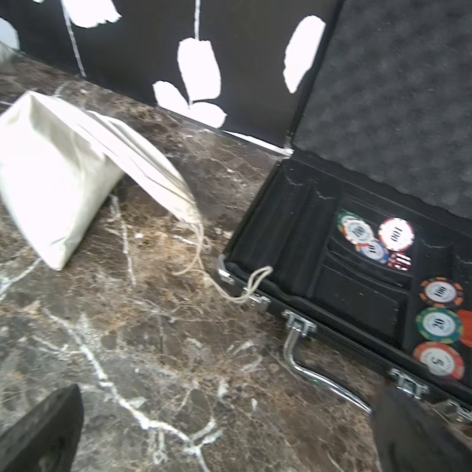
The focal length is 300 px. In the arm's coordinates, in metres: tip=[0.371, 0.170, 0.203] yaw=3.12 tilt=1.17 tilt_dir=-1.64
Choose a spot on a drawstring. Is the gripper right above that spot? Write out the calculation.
Drawstring: pixel (196, 267)
Spot straight below the gripper: (200, 459)
Error right in the picture ~ -0.015 m
Error up in the picture ~ 0.166 m
Picture right, in the arm's axes = (cos(yaw), sin(yaw)) = (cos(3.12), sin(3.12)) = (-1.000, 0.022)
Picture up, in the arm's axes = (-sin(yaw), cos(yaw)) = (-0.022, -1.000)
Move = error right * picture right + error up * picture up = -0.015 * (-1.000, 0.022) + 0.166 * (-0.022, -1.000) = (0.011, -0.166) m
Goal = tip + move = (0.371, 0.170) + (0.011, -0.166) = (0.382, 0.004) m
Distance to move = sqrt(0.011**2 + (-0.166)**2) = 0.166 m
Lined up (within 0.02 m)? 0.166 >= 0.02, so no
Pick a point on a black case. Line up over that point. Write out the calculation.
Black case: pixel (471, 87)
Spot straight below the gripper: (200, 459)
Error right in the picture ~ 0.257 m
Error up in the picture ~ 0.283 m
Picture right, in the arm's axes = (cos(yaw), sin(yaw)) = (cos(3.12), sin(3.12)) = (-1.000, 0.022)
Picture up, in the arm's axes = (-sin(yaw), cos(yaw)) = (-0.022, -1.000)
Move = error right * picture right + error up * picture up = 0.257 * (-1.000, 0.022) + 0.283 * (-0.022, -1.000) = (-0.263, -0.277) m
Goal = tip + move = (0.371, 0.170) + (-0.263, -0.277) = (0.108, -0.107) m
Distance to move = sqrt((-0.263)**2 + (-0.277)**2) = 0.382 m
Lined up before the move (within 0.02 m)? 0.382 >= 0.02, so no
